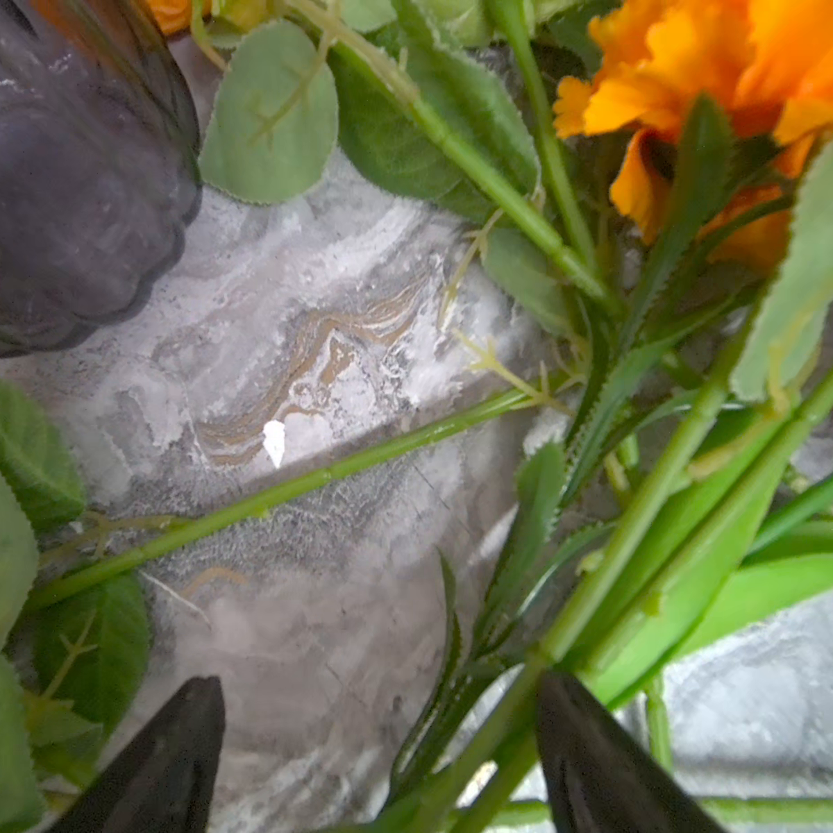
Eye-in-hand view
### Tell me how to nudge the arm so it's aiming right at the orange bloom seen at (791, 62).
0.067 metres to the right, 0.103 metres up

### How far is the orange bloom seen at (791, 62) in front of your fingers, counting only the direction they point?
approximately 0.030 metres

